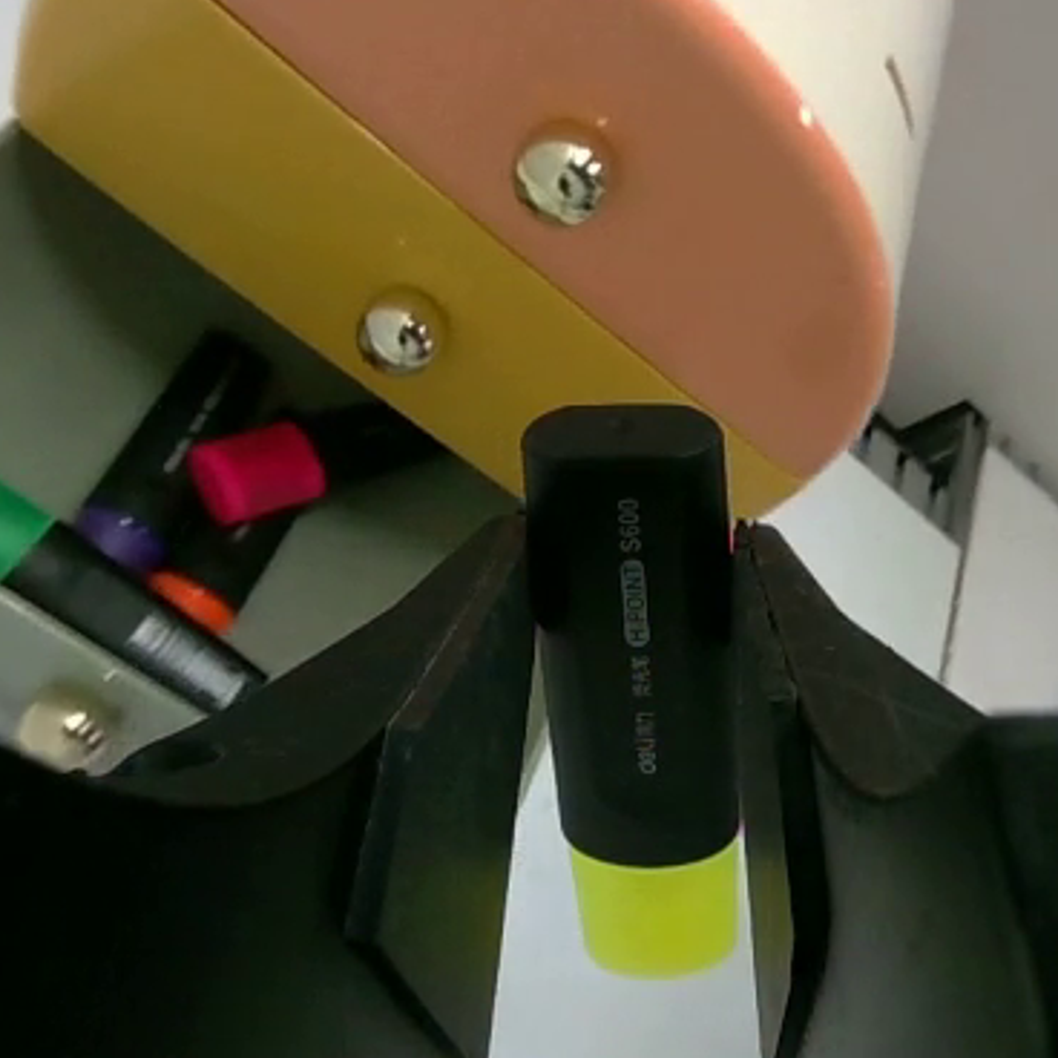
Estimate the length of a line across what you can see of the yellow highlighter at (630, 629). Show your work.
Actual size ~ 7.6 cm
Opposite edges: (623, 406), (643, 975)
Size in the image = sqrt((643 - 623)**2 + (975 - 406)**2) = 569 px
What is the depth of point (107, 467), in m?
0.337
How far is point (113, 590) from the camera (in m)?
0.301
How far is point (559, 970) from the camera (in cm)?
39.4
